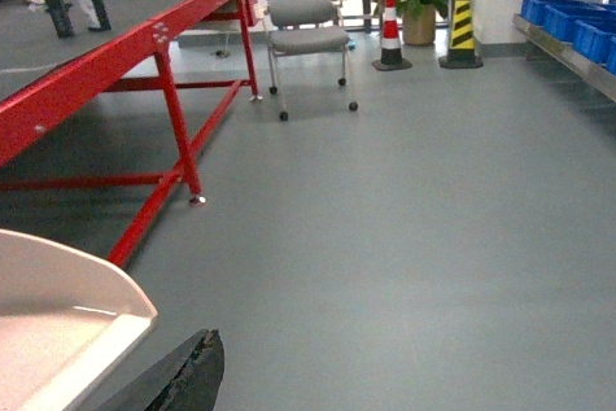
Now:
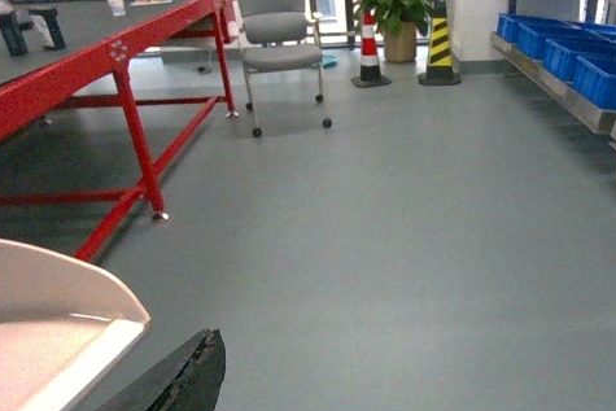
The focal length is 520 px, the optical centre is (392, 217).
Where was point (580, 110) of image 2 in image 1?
[615, 92]
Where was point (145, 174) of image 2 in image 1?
[183, 157]
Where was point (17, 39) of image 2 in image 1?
[65, 21]
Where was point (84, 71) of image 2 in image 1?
[131, 53]
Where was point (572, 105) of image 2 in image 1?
[606, 87]
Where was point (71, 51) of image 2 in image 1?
[118, 32]
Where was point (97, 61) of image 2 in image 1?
[142, 43]
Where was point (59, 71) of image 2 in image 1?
[109, 53]
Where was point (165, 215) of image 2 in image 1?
[202, 199]
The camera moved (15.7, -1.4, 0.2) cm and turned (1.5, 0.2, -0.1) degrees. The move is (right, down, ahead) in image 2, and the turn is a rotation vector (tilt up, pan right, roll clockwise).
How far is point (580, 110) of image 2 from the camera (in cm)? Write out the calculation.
In image 1: (615, 92)
Lens distortion: small
With the camera's turn undone = (615, 92) rotated by (-1.5, -0.2, 0.1) degrees = (612, 107)
Parallax in x = 612 - 580 = 32 px
Pixels from centre = 612 - 392 = 220 px
Depth = (focal length * move right - pixels from centre * move ahead) / parallax = (520 * 15.7 - 220 * 0.2) / 32 = (8164 - 44) / 32 = 8120 / 32 = 253.8 cm
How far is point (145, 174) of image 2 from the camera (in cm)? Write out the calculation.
In image 1: (183, 157)
Lens distortion: small
With the camera's turn undone = (183, 157) rotated by (-1.5, -0.2, 0.1) degrees = (182, 170)
Parallax in x = 182 - 145 = 37 px
Pixels from centre = 182 - 392 = -210 px
Depth = (focal length * move right - pixels from centre * move ahead) / parallax = (520 * 15.7 - (-210) * 0.2) / 37 = (8164 - (-42)) / 37 = 8206 / 37 = 221.8 cm
